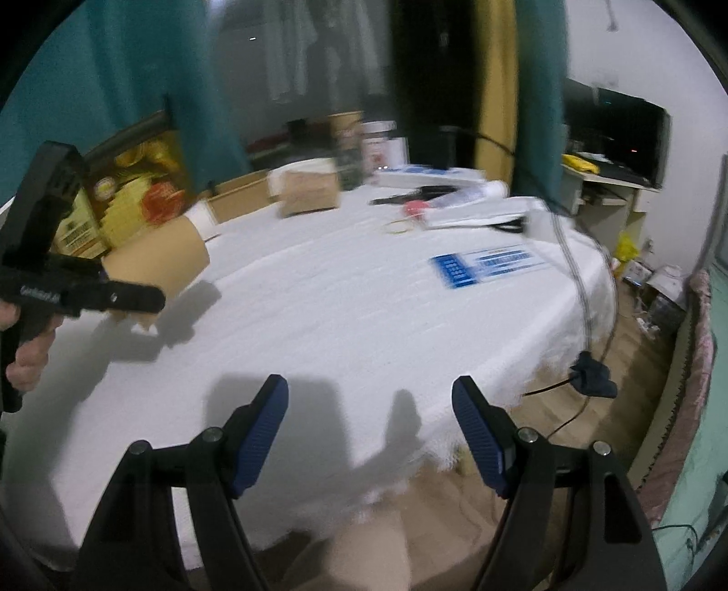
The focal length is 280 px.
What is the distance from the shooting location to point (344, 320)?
23.4 cm

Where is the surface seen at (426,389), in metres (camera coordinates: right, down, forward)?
(0.039, 0.057, 0.177)

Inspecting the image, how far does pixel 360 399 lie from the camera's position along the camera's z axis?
178 mm

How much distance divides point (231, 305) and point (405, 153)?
414 mm

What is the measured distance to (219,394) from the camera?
0.19m

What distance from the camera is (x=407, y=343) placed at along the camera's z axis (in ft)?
0.68

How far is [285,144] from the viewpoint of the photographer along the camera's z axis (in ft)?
2.81

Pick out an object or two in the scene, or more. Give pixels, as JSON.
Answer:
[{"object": "dark monitor", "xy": [614, 136]}]

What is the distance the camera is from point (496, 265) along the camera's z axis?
0.874 ft

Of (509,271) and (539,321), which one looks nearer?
(539,321)

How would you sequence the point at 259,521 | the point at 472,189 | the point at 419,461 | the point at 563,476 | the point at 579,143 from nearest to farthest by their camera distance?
the point at 563,476, the point at 259,521, the point at 419,461, the point at 472,189, the point at 579,143

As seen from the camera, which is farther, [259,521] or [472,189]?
[472,189]

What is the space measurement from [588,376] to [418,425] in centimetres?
113.2

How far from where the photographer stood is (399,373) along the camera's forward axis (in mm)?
189

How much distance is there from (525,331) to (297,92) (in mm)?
1079

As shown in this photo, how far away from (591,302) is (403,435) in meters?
0.31

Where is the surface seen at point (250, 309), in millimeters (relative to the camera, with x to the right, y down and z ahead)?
(-117, 5, 261)

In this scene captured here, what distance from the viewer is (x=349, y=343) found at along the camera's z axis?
0.21 m
